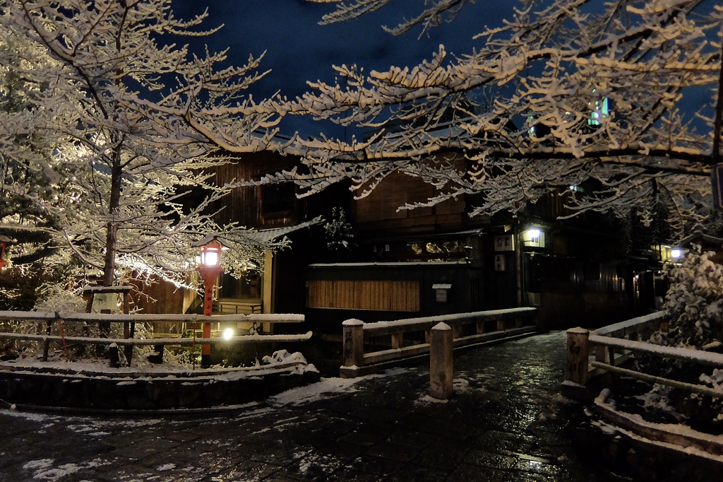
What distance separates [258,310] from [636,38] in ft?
60.3

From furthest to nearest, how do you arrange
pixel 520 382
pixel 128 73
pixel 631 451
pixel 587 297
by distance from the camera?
pixel 587 297 → pixel 128 73 → pixel 520 382 → pixel 631 451

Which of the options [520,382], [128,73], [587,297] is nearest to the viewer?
[520,382]

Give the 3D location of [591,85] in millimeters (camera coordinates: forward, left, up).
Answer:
(5113, -2880, 1951)

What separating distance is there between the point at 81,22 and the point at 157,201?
6.01 meters

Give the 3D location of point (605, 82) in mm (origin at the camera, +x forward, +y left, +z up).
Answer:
(5117, -3059, 1988)

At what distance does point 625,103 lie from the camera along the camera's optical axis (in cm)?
557

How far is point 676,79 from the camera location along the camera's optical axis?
5020 mm

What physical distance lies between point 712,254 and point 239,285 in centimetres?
1987

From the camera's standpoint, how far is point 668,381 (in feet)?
18.2

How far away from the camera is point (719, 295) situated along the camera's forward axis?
7086 mm

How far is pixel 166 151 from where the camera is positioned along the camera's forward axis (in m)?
12.5

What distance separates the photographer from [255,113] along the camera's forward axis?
5.79m

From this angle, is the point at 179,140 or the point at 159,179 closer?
the point at 179,140

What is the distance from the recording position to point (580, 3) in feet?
21.5

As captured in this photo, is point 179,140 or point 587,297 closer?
point 179,140

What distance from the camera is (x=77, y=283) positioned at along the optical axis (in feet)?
44.2

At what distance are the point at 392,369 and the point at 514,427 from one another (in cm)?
428

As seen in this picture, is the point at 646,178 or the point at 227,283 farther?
the point at 227,283

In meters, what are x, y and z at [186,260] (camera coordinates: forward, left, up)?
(12.49, 5.35, -0.59)

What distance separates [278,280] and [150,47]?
39.6 ft

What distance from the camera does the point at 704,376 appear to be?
18.0 feet

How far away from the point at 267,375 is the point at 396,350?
3585 mm
